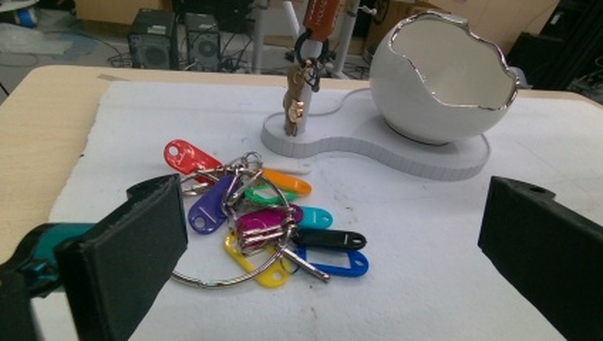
the spot at pixel [495, 98] distance from the spot at pixel [458, 157] (millimetres) ... 65
the spot at pixel [138, 222] distance to camera (millimetres) ... 68
the spot at pixel [140, 158] camera depth (millimetres) ... 242
the spot at pixel [495, 98] z distance from camera (millimetres) ... 296
point-to-point distance the spot at pixel [481, 314]–the spot at pixel [140, 158] (millimetres) ... 262
